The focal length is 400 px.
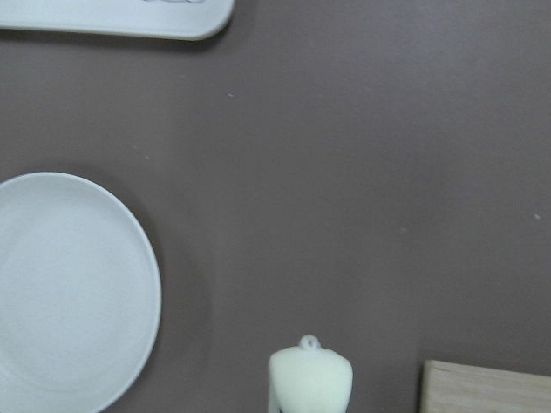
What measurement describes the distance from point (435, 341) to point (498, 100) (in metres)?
0.187

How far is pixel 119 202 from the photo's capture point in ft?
1.037

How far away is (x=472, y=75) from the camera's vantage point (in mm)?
307

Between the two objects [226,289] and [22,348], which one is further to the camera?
[22,348]

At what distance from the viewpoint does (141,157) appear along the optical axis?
1.132 feet

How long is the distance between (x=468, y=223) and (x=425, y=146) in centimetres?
6.6

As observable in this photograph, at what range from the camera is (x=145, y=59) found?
351 millimetres

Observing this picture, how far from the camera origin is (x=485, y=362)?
11.54 inches

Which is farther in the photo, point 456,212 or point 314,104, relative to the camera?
point 314,104

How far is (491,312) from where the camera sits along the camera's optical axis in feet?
0.967

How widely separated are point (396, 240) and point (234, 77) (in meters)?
0.186

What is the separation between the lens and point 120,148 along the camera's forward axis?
13.74 inches

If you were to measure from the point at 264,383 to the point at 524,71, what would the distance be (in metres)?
0.311

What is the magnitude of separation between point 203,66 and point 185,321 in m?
0.213

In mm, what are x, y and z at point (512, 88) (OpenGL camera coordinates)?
(178, 89, -302)

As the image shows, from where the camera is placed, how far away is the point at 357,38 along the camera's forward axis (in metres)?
0.322

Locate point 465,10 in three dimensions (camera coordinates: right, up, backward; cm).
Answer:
(14.7, 15.2, -31.1)

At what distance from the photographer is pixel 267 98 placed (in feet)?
1.087

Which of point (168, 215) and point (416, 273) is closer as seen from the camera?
point (416, 273)

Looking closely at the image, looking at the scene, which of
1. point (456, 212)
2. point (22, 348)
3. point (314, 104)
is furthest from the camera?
point (22, 348)

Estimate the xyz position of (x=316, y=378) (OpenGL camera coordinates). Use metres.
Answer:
(0.014, -0.062, -0.144)

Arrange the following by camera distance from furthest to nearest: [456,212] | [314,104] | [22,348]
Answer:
[22,348], [314,104], [456,212]

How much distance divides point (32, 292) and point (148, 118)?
18.2 centimetres
